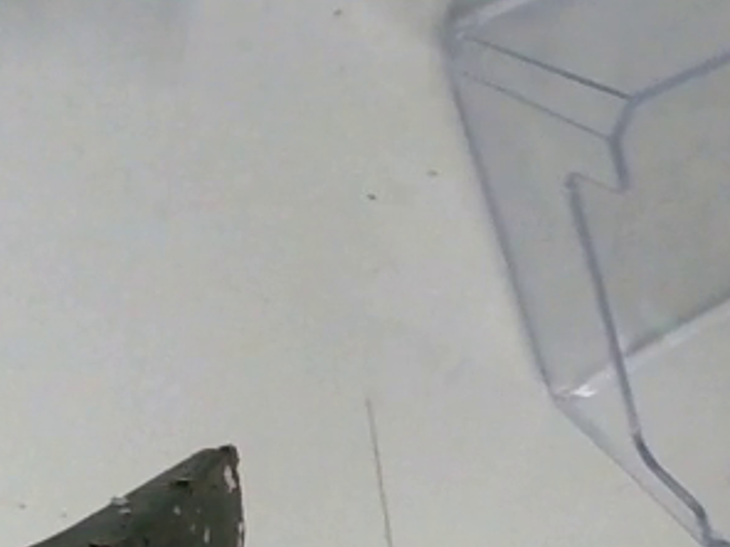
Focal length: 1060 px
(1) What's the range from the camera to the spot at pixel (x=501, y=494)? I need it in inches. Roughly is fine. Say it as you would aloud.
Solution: ten inches
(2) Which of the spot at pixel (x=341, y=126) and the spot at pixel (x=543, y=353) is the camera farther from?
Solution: the spot at pixel (x=543, y=353)
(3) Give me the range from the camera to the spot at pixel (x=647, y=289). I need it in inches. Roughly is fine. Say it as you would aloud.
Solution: nine inches
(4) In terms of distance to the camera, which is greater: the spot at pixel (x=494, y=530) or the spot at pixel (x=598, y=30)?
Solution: the spot at pixel (x=494, y=530)
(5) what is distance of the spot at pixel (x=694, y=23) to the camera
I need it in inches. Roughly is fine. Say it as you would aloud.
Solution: nine inches
